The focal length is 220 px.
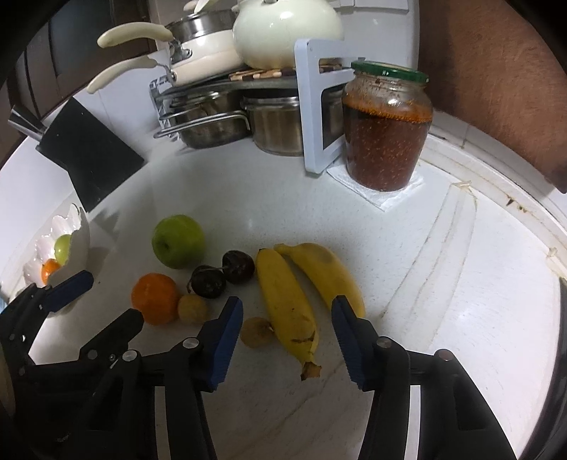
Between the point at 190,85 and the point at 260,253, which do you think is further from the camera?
the point at 190,85

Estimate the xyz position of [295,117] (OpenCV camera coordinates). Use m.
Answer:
(0.011, -0.164, 0.251)

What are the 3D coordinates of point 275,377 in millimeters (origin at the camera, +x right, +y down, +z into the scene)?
(-8, 94, 132)

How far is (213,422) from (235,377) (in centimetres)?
4.2

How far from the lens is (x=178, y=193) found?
0.28 metres

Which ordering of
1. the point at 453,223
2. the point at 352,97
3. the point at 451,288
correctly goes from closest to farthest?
1. the point at 451,288
2. the point at 352,97
3. the point at 453,223

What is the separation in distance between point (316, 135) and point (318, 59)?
8.4cm

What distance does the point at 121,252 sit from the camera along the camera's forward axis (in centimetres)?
22.4

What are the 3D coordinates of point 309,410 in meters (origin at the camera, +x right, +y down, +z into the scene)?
(0.015, 0.112, 0.114)

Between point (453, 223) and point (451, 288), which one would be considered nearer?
point (451, 288)

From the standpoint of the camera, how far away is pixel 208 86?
23.9 cm

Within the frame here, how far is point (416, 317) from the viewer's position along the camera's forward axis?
0.14 m

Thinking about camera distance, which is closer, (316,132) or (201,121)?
(316,132)

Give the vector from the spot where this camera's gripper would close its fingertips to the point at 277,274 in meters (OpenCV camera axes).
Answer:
(-0.008, -0.013, 0.028)

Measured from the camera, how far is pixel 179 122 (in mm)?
322

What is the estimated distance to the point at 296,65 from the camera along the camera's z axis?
0.15 metres

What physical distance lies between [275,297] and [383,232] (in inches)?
5.00

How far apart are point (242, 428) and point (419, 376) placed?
12.1 cm

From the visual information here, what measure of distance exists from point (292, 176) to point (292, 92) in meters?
0.11

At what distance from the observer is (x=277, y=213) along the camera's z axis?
0.759 feet

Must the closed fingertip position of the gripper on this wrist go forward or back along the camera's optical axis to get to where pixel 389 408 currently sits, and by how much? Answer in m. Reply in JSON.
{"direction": "back", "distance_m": 0.086}

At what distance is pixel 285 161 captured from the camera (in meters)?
0.30

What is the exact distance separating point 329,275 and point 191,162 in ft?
1.04

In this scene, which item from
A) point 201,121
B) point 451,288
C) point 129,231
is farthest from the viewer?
point 201,121

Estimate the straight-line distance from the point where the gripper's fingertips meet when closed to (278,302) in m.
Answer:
0.01

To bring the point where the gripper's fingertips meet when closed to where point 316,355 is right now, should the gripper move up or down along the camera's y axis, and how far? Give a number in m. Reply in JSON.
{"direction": "down", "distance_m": 0.043}

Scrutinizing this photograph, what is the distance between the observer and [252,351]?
0.476 feet
